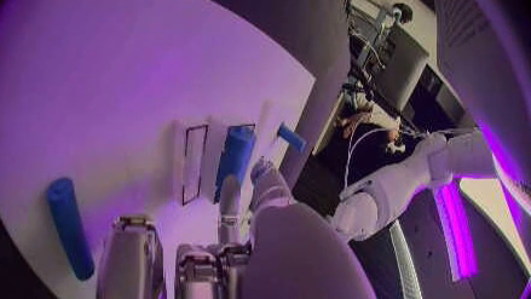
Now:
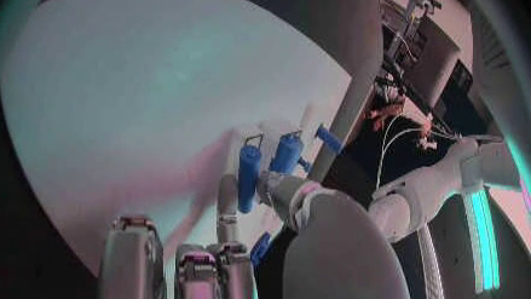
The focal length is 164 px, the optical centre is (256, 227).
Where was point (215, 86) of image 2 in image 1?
[155, 76]
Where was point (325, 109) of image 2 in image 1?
[289, 109]
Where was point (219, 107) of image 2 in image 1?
[161, 97]
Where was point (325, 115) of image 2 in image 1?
[289, 115]
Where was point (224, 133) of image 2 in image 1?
[168, 126]
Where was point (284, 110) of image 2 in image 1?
[238, 105]
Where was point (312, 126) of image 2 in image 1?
[273, 124]
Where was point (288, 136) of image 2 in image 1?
[239, 128]
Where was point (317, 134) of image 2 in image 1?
[279, 134]
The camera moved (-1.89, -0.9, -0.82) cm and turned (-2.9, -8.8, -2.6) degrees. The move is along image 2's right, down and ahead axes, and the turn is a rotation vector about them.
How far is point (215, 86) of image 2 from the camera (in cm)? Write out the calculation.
In image 1: (155, 76)
Lens distortion: too large to triangulate
Depth ≈ 7.6 cm
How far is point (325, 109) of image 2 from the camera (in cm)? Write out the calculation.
In image 1: (289, 109)
Lens distortion: too large to triangulate
Depth ≈ 21.2 cm
